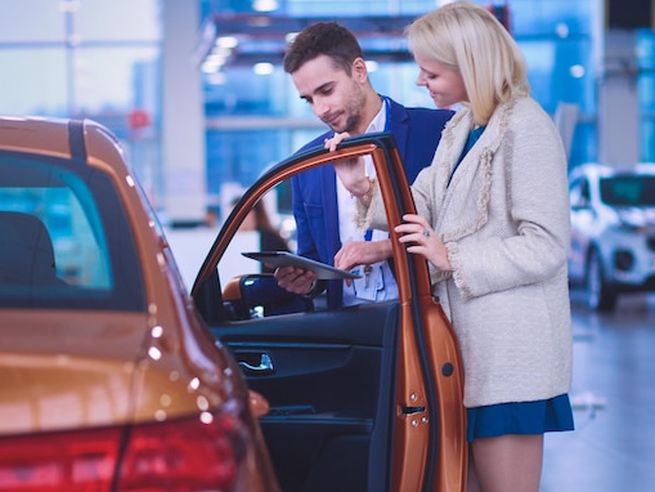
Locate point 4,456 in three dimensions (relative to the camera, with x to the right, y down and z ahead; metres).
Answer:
(-0.39, 0.25, 1.51)

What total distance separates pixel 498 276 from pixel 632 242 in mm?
11168

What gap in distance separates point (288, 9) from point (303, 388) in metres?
18.3

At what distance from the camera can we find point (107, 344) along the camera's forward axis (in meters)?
1.68

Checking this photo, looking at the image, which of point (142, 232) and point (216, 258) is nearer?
point (142, 232)

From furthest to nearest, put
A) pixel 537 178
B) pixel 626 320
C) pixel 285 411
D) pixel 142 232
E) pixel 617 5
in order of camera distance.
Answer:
pixel 617 5, pixel 626 320, pixel 285 411, pixel 537 178, pixel 142 232

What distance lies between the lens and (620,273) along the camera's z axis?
45.1 feet

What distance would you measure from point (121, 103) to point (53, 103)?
112 cm

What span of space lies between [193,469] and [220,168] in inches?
768

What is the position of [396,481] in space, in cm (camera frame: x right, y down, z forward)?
(16, 53, 284)

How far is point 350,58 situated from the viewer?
3.66 meters

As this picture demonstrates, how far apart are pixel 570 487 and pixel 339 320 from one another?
2.69 meters

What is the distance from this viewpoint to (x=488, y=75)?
2865 mm

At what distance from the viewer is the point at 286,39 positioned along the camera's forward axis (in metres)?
13.3

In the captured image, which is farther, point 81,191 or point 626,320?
point 626,320

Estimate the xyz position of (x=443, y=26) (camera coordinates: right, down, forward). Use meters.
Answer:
(0.26, -0.50, 2.88)

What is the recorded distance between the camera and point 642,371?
940 centimetres

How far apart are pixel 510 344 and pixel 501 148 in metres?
0.44

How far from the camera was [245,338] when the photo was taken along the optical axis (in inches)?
133

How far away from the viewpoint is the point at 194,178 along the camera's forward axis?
1635 centimetres

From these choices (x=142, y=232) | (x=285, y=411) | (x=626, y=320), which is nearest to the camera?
(x=142, y=232)

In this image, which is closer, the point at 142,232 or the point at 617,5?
the point at 142,232

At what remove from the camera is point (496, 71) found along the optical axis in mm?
2859
